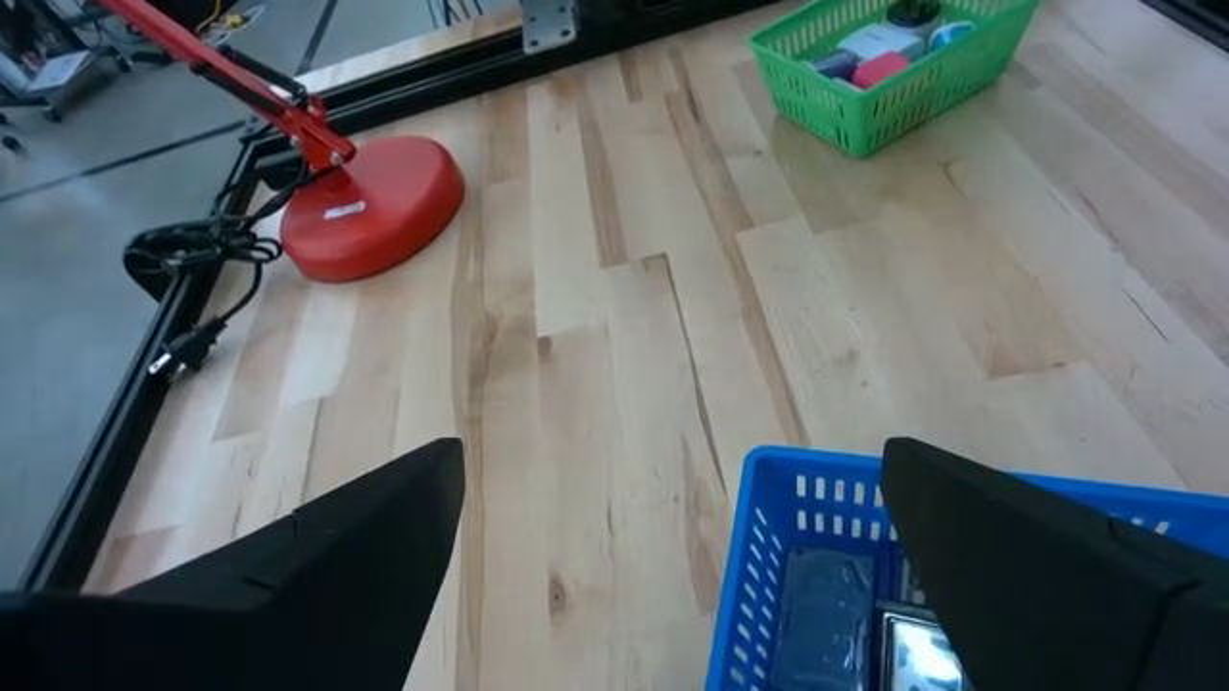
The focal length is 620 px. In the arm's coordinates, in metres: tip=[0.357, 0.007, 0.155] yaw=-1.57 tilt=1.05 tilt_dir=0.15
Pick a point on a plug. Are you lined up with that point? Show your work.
Plug: pixel (189, 346)
Spot straight below the gripper: (749, 644)
Offset right in the image ≈ -0.357 m
Offset up in the image ≈ 0.217 m
Image right, in the arm's axes = (cos(yaw), sin(yaw)) = (cos(-1.57), sin(-1.57)) = (0.001, -1.000)
Image up, in the arm's axes = (-sin(yaw), cos(yaw)) = (1.000, 0.001)
Move = offset right * image right + offset up * image up = -0.357 * (0.001, -1.000) + 0.217 * (1.000, 0.001) = (0.217, 0.357) m
New position = tip + move = (0.357, 0.007) + (0.217, 0.357) = (0.574, 0.364) m
Length of the move = sqrt(0.217^2 + 0.357^2) = 0.418 m
Lined up (within 0.02 m)? 0.418 >= 0.02, so no
